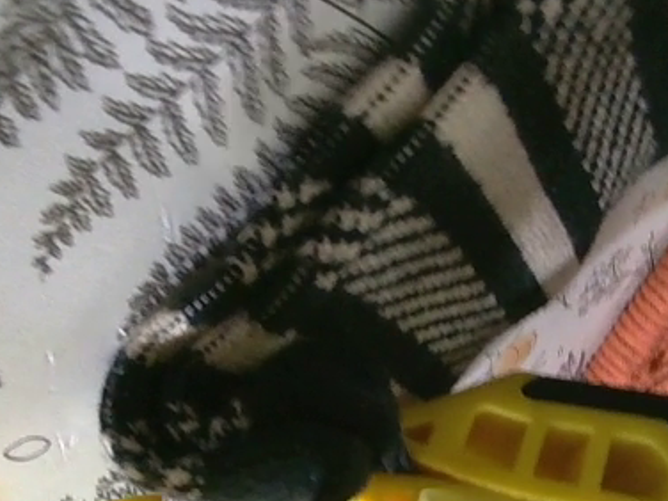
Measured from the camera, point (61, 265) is 8.2 cm away.
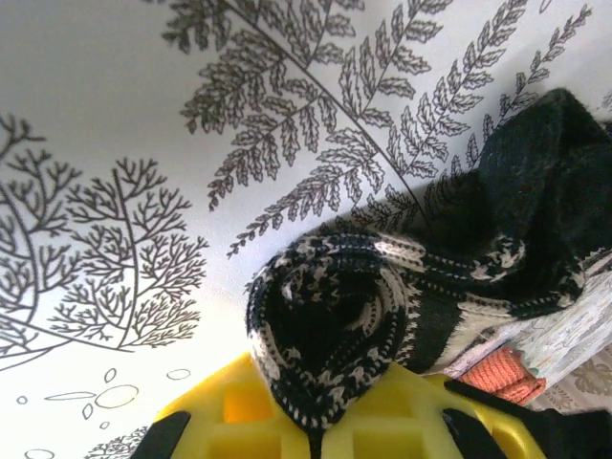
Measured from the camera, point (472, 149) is 8.9 cm away.
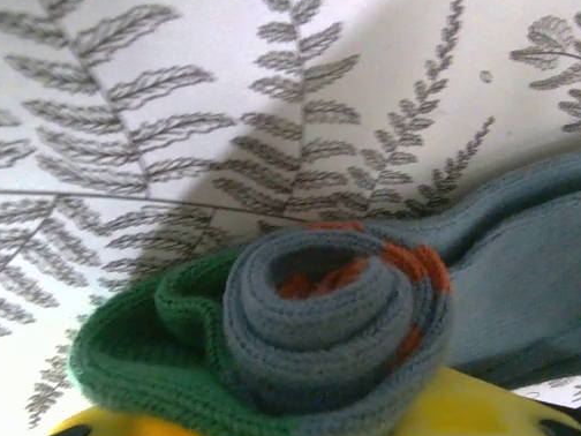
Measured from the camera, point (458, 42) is 8.0 cm away.
